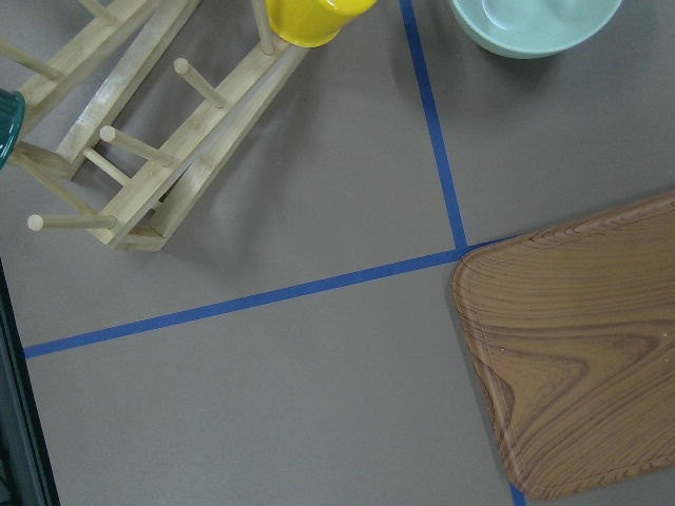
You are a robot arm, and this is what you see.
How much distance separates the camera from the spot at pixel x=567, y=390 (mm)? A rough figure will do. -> 398 millimetres
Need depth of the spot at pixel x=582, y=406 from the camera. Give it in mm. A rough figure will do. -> 398 millimetres
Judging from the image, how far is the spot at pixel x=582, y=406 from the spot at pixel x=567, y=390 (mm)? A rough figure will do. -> 18 millimetres
